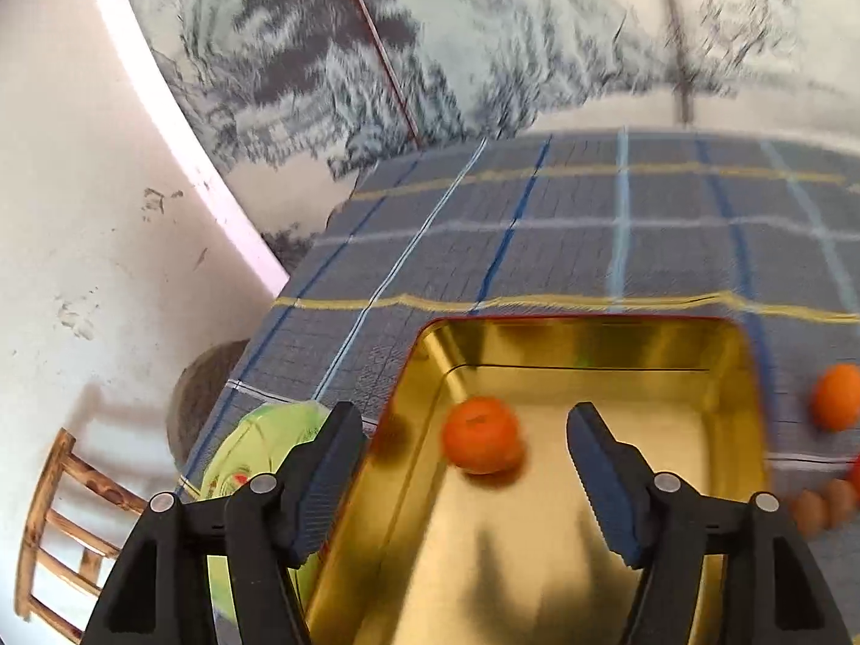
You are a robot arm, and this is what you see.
compared to the gold tin tray at 451,580, the green packet is more to the left in this shot.
The green packet, when compared with the orange fruit at 481,431 in the photo, sits on the left.
The orange fruit at 481,431 is the target; the vertical direction the gold tin tray at 451,580 needs to travel in the image is up.
Sliding the green packet over to the gold tin tray at 451,580 would move it in the image in this vertical direction: down.
